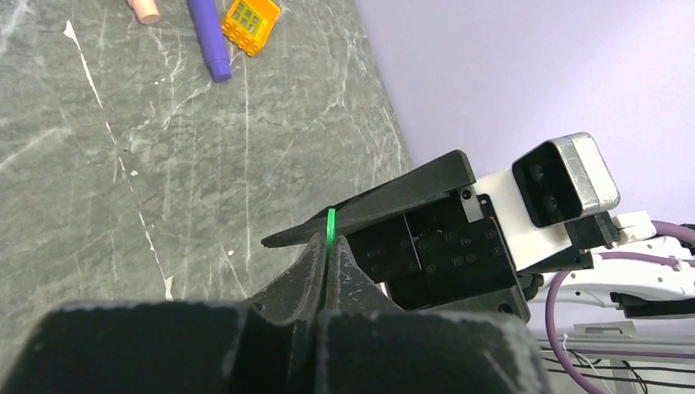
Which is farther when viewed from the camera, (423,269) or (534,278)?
(534,278)

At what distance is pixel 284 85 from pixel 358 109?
188 mm

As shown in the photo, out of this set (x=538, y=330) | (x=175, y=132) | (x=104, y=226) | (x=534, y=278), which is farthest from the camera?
(x=538, y=330)

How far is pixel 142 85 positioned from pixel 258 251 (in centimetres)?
24.7

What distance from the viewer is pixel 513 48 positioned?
68.0cm

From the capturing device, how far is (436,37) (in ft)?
2.515

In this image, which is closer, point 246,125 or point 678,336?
point 246,125

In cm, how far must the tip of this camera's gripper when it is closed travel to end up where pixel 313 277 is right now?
5.2

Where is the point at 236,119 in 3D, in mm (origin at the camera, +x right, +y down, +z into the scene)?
(-157, -113, 502)

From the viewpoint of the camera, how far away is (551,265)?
0.247 meters

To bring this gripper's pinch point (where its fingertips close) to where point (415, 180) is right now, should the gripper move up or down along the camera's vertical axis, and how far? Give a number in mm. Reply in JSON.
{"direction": "up", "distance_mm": 28}

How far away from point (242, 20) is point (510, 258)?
54.0 cm

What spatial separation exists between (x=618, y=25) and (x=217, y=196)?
68.9 centimetres

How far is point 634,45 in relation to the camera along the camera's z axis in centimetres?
57.2

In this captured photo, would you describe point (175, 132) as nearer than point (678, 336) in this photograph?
Yes

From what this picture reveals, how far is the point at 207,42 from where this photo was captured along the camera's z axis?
0.473 meters

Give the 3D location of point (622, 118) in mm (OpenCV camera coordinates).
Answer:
(475, -139, 603)

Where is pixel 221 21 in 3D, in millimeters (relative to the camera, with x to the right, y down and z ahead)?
(-180, -255, 505)

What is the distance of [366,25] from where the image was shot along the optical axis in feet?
2.820

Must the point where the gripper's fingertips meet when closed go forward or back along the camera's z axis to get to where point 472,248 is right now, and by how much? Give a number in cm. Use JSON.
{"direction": "forward", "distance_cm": 4.1}

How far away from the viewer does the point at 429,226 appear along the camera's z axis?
0.203m

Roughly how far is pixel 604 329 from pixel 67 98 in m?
0.964

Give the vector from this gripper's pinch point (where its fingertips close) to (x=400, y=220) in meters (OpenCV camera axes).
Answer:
(0.037, -0.005, 0.052)

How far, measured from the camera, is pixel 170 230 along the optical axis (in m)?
0.400

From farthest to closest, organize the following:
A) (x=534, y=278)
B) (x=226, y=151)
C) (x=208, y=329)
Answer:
(x=226, y=151), (x=534, y=278), (x=208, y=329)

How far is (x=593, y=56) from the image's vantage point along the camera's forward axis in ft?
1.994

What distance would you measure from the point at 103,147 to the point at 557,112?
2.372 ft
